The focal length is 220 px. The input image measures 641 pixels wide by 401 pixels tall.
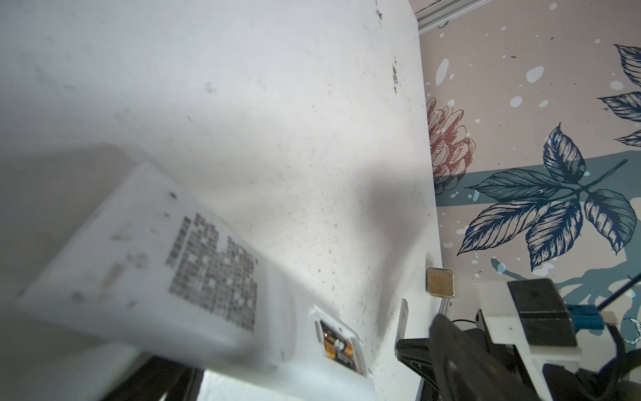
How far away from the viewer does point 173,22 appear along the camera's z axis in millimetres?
98

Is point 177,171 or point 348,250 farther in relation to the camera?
point 348,250

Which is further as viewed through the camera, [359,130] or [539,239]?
[539,239]

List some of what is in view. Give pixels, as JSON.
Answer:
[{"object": "remote", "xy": [139, 271]}]

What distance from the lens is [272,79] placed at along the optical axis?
0.478ft

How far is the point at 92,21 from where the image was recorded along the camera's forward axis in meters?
0.077

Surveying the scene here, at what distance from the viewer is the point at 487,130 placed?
1.960ft

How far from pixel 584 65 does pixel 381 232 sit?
24.21 inches

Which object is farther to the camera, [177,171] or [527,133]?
[527,133]

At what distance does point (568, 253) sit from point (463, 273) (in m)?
0.228

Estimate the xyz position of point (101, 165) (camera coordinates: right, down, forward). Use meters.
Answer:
(-0.075, -0.010, 0.077)

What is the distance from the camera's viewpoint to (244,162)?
0.124 m

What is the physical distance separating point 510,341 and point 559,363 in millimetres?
36

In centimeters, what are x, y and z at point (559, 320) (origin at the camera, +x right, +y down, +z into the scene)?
(14.9, 7.2, 13.9)

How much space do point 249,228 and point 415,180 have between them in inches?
16.19

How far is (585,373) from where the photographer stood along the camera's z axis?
0.185 m

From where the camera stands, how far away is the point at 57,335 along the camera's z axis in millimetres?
68

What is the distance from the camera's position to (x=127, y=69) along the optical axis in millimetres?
84
